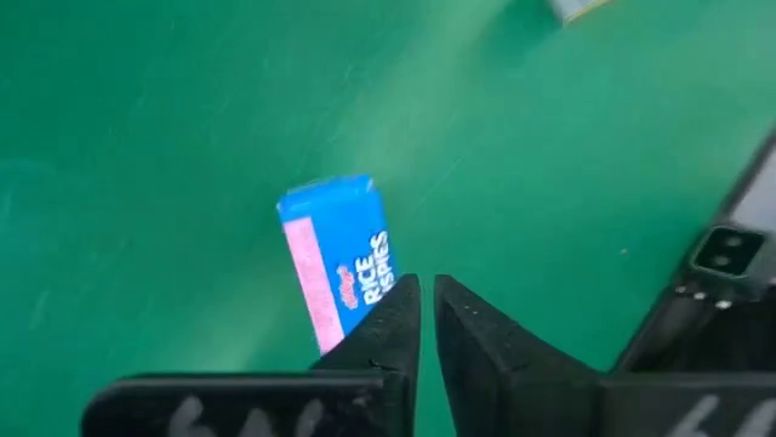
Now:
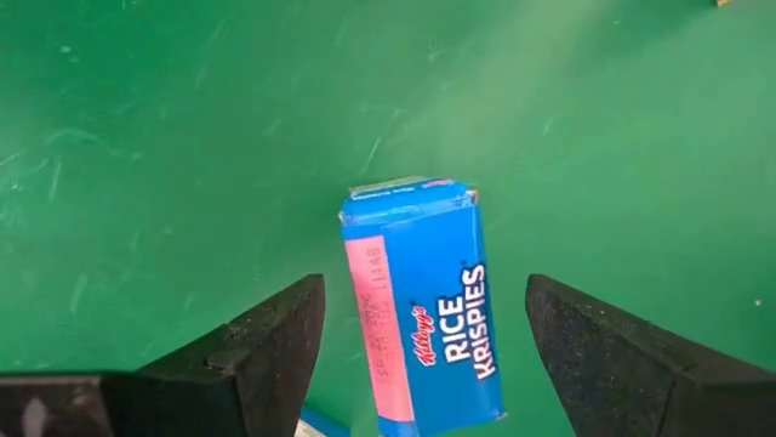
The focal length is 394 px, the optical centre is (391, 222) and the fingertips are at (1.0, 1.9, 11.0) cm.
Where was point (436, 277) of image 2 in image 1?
[352, 243]
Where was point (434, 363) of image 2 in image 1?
[357, 306]
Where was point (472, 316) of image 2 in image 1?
[381, 269]
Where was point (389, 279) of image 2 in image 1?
[318, 248]
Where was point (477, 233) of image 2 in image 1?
[379, 209]
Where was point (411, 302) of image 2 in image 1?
[336, 264]
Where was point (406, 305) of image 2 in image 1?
[332, 266]
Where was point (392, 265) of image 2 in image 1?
[319, 238]
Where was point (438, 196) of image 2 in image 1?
[348, 186]
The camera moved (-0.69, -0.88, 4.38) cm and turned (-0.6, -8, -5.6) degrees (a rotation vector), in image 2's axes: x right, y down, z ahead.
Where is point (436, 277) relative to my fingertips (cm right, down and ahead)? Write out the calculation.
Same point in image 1: (352, 243)
Lens distortion: small
Corrected for the turn = (352, 243) rotated by (0.6, 8, 5.6) degrees = (405, 238)
Shift in y = 238 - 277 = -39 px
Pixels from centre = 238 - 222 = 16 px
Depth = (focal length * move down - pixels from centre * move ahead) / shift = (394 * (-0.88) - 16 * 4.38) / (-39) = (-346.72 - 70.08) / (-39) = -416.8 / (-39) = 10.7 cm
Right of the camera = (x - centre x) * depth / focal length = (436 - 391) * 10.7 / 394 = 1.2 cm
Down from the camera = (y - centre y) * depth / focal length = (277 - 222) * 10.7 / 394 = 1.5 cm
Offset = (right, down, depth) - fingertips = (1.2, 1.5, 10.7) - (1.0, 1.9, 11.0) = (0.2, -0.4, -0.3) cm
Would the fingertips close on that exact spot? yes
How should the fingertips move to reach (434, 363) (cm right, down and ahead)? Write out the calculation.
Same point in image 1: (357, 306)
Lens distortion: small
Corrected for the turn = (357, 306) rotated by (0.6, 8, 5.6) degrees = (404, 300)
Shift in y = 300 - 363 = -63 px
Pixels from centre = 300 - 222 = 78 px
Depth = (focal length * move down - pixels from centre * move ahead) / shift = (394 * (-0.88) - 78 * 4.38) / (-63) = (-346.72 - 341.64) / (-63) = -688.36 / (-63) = 10.9 cm
Right of the camera = (x - centre x) * depth / focal length = (434 - 391) * 10.9 / 394 = 1.2 cm
Down from the camera = (y - centre y) * depth / focal length = (363 - 222) * 10.9 / 394 = 3.9 cm
Offset = (right, down, depth) - fingertips = (1.2, 3.9, 10.9) - (1.0, 1.9, 11.0) = (0.2, 2.0, -0.1) cm
Would the fingertips close on that exact spot? no
